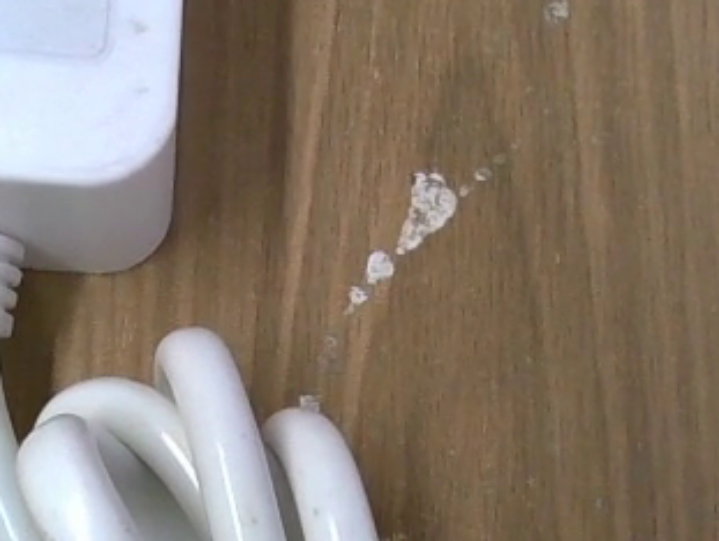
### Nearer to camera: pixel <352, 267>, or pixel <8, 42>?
pixel <8, 42>

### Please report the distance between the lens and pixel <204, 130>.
13.1 cm

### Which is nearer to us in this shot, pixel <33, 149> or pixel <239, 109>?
pixel <33, 149>

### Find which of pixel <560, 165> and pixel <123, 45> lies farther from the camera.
pixel <560, 165>

